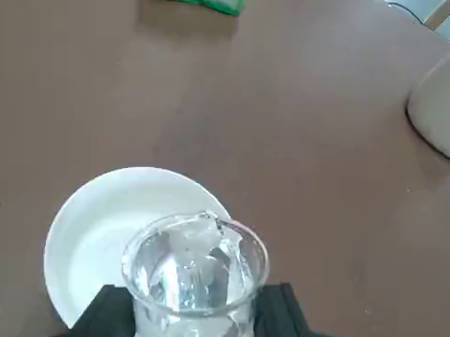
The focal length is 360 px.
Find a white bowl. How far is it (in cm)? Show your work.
Location: (91, 230)
Endpoints: (45, 278), (189, 178)
Span in the image = sqrt((189 - 45)^2 + (278 - 178)^2) = 175 px
Real span ≈ 10.7 cm
Depth = focal length * real span / span in the image = 360 * 10.7 / 175 = 22.0 cm
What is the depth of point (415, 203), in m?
0.404
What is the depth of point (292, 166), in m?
0.361
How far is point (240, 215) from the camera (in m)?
0.310
